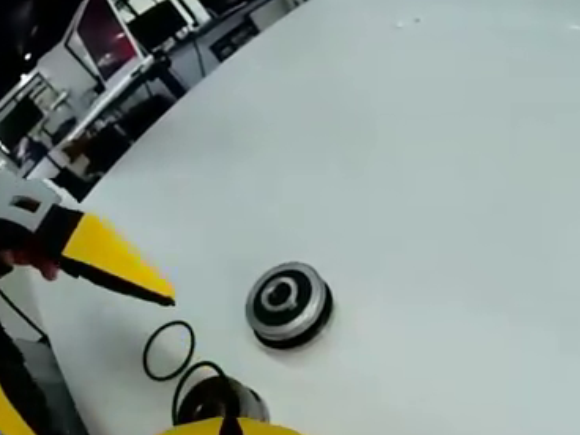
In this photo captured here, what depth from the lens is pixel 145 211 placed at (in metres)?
0.345

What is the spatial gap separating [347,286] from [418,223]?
0.174 ft

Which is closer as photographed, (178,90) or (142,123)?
(178,90)

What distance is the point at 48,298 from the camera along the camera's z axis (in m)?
0.329

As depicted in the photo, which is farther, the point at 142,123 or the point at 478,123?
the point at 142,123

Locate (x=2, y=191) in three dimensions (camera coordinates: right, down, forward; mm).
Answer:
(-139, -18, 118)

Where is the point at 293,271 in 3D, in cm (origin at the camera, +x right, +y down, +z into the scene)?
(0.2, 2.7, 16.4)

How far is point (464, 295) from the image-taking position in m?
0.135

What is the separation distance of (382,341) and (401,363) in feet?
0.047

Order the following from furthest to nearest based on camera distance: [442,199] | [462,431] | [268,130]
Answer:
1. [268,130]
2. [442,199]
3. [462,431]

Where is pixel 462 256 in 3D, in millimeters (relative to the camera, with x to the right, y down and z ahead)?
(86, 17, 149)

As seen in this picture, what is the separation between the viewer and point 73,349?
23.3 cm

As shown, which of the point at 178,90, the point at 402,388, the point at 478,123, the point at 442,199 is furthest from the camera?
the point at 178,90

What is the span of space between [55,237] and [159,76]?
0.814 meters

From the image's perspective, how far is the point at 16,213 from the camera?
0.371 feet

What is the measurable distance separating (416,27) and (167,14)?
274.8 centimetres

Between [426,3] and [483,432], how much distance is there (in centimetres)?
58.8

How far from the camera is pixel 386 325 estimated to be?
14.3 centimetres

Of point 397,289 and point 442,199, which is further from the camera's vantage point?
point 442,199

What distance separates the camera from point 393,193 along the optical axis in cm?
19.9

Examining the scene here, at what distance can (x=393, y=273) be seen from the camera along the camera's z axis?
16.1 cm

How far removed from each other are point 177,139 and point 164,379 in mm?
379

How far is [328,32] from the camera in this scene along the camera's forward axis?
52.4 centimetres
